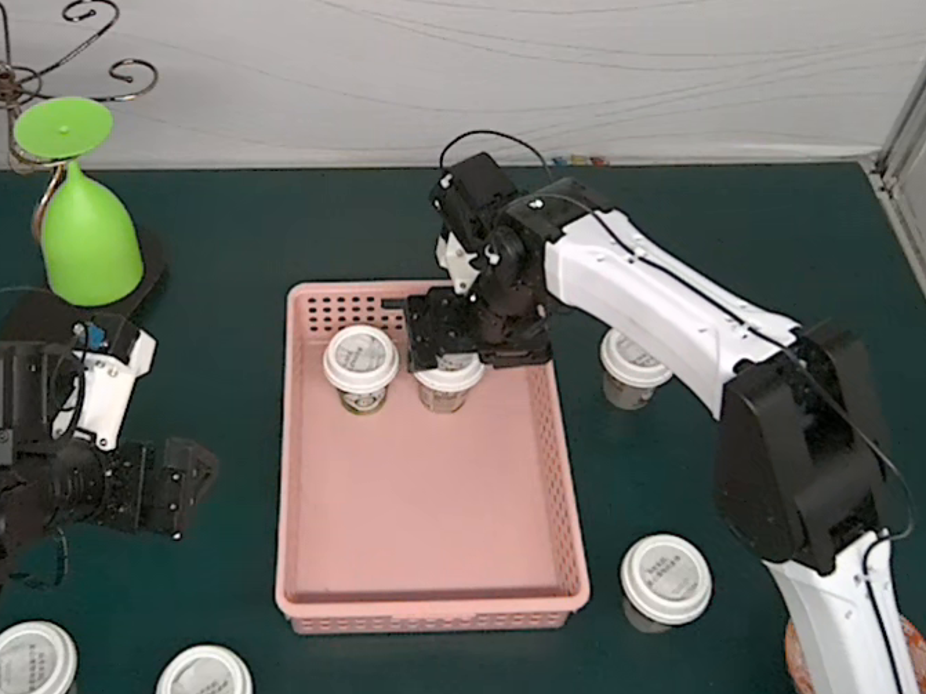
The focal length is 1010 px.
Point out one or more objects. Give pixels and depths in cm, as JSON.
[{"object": "green plastic goblet", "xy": [90, 249], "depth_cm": 85.4}, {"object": "dark cup holder stand", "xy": [4, 84], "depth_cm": 85.1}]
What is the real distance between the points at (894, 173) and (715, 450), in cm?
83.2
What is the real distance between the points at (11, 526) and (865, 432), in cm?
50.2
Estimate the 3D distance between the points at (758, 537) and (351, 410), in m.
0.477
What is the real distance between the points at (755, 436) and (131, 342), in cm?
42.8
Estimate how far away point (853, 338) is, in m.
0.600
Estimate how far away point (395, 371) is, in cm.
96.8
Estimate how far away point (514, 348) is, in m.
0.890
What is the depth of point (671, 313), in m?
0.643
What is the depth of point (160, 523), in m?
0.712
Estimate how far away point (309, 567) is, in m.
0.917
